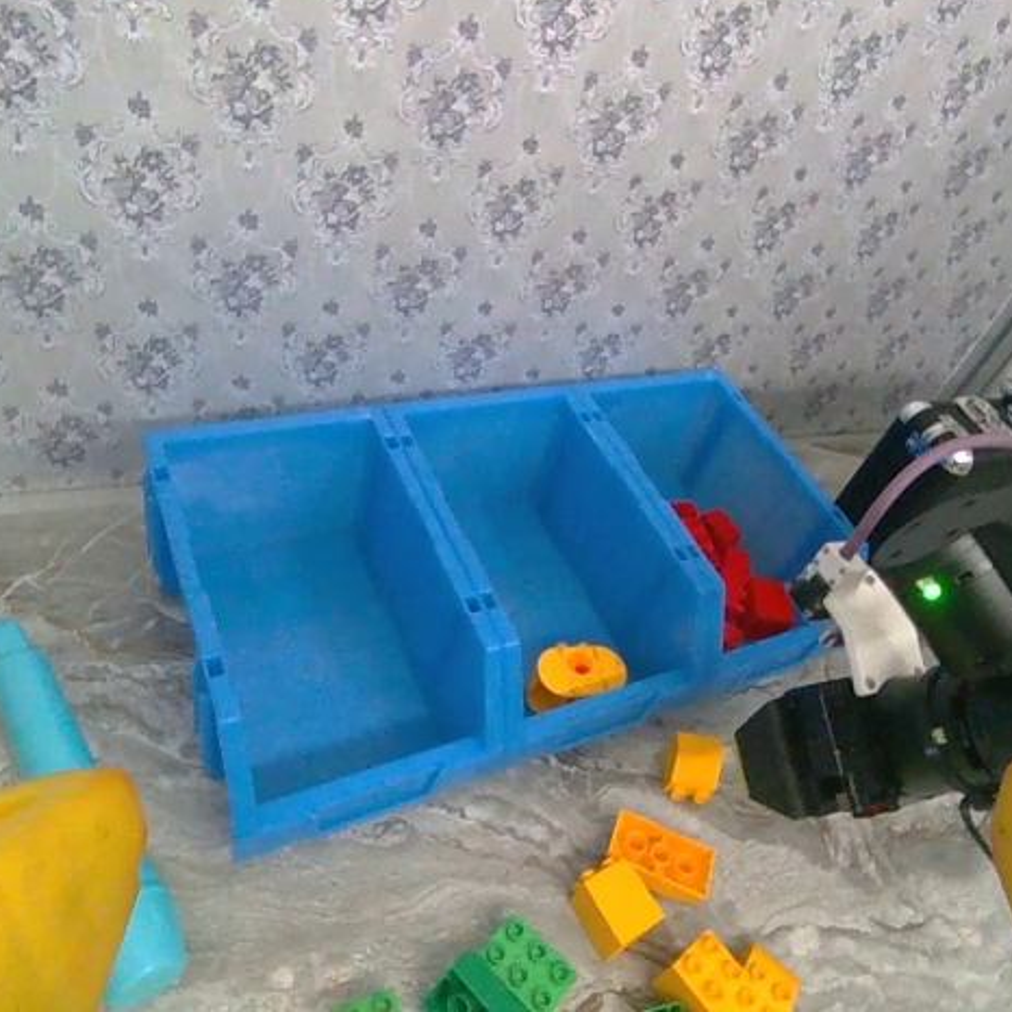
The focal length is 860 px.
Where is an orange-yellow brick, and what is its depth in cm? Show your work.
Pixel: (615, 908)
Edges: (582, 926), (644, 885)
Apparent span = √((644 − 582)² + (926 − 885)²) = 74 px
Real span ≈ 4.2 cm
Depth = focal length × real span ÷ apparent span = 860 × 4.2 ÷ 74 = 48.8 cm
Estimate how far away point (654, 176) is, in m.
0.61
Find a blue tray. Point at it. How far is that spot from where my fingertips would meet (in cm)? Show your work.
Where the fingertips would meet: pixel (563, 812), depth ≈ 9.3 cm
Blue tray: pixel (374, 565), depth ≈ 61.1 cm
Ahead = object depth − fingertip depth = 61.1 − 9.3 = 51.8 cm
Right of the fingertips ≈ -12.8 cm
Down from the fingertips ≈ 1.8 cm
Total distance = √(ahead² + right² + down²) = √(51.8² + (-12.8)² + 1.8²) = 53.4 cm
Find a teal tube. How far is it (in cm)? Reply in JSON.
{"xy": [46, 739], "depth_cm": 45.0}
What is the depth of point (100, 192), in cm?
47.9
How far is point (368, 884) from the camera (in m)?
0.47
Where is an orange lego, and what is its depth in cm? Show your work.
Pixel: (674, 861)
Edges: (610, 837), (711, 882)
Apparent span = √((711 − 610)² + (882 − 837)²) = 111 px
Real span ≈ 6.6 cm
Depth = focal length × real span ÷ apparent span = 860 × 6.6 ÷ 111 = 51.1 cm
